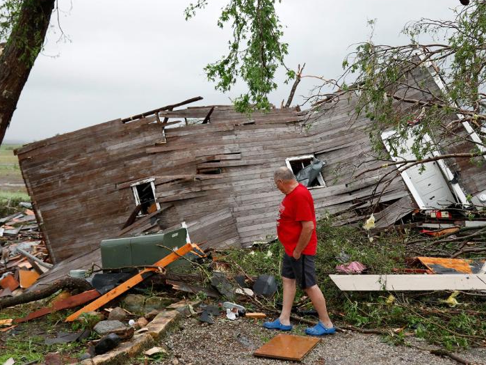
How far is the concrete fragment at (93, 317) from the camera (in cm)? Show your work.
Edges: (78, 318), (105, 316)
Real size: about 31.3 cm
Apparent size = sqrt((105 - 78)^2 + (318 - 316)^2) = 27 px
Focal length: about 510 px
Depth = focal length * real size / apparent size = 510 * 31.3 / 27 = 591.2 cm
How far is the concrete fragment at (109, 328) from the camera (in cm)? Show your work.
Edges: (93, 330), (124, 323)
Real size: about 33.7 cm
Apparent size = sqrt((124 - 93)^2 + (330 - 323)^2) = 32 px
Depth = focal length * real size / apparent size = 510 * 33.7 / 32 = 537.1 cm
